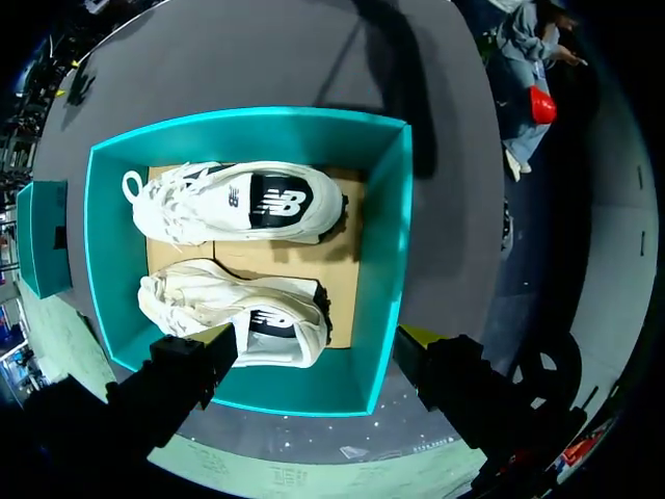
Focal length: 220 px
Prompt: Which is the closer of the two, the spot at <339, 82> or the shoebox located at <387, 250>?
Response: shoebox located at <387, 250>

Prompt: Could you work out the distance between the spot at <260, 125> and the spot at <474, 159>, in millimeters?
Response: 344

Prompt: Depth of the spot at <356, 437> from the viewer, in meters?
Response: 0.387

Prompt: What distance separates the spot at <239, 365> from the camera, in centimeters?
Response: 21.9

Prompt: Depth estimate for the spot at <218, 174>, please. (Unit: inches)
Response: 7.4

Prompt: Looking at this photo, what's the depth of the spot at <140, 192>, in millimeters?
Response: 213

